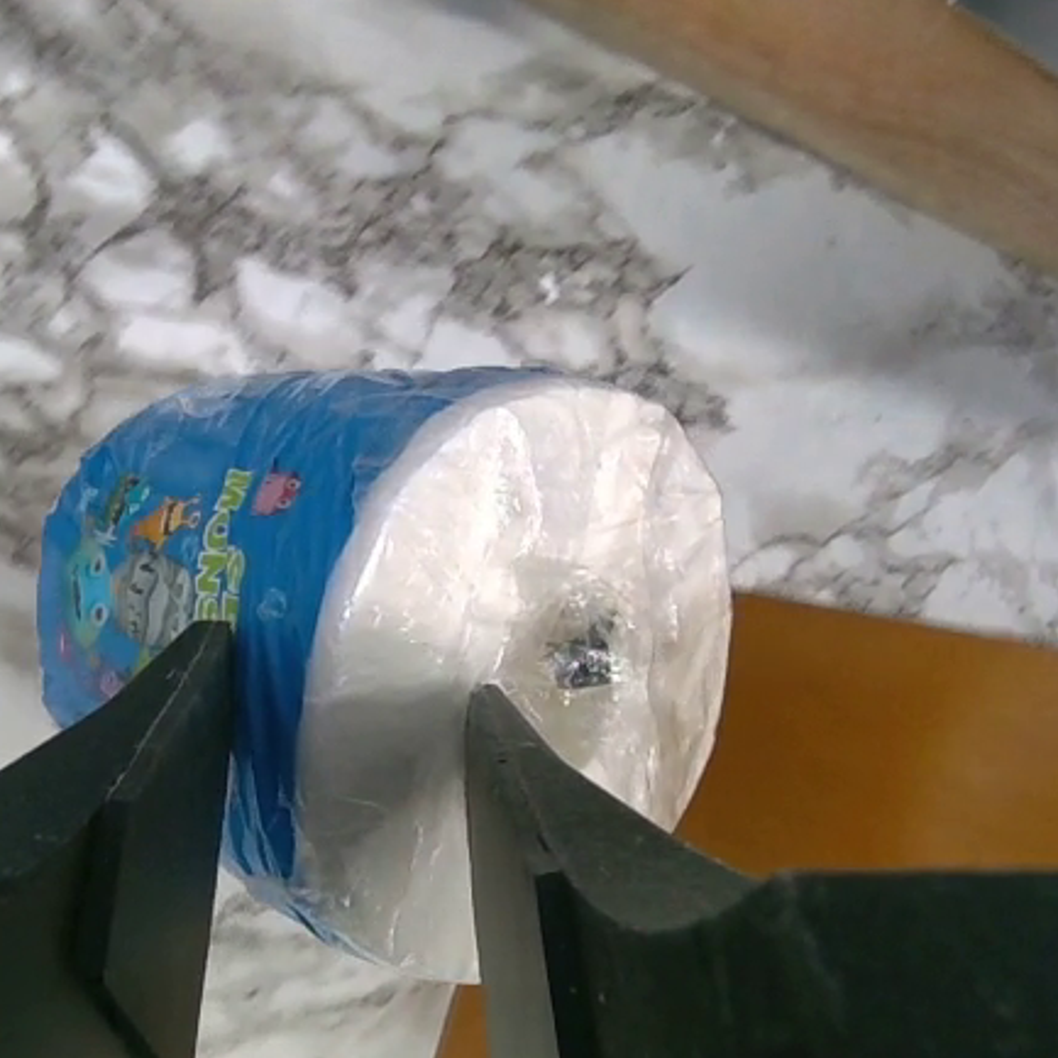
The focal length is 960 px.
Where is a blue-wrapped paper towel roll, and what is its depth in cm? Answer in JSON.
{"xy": [406, 538], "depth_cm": 13.3}
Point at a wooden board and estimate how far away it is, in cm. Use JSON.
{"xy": [878, 79], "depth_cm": 33.0}
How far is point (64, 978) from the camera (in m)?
0.06
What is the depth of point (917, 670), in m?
0.21
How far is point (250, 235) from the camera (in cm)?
24.7
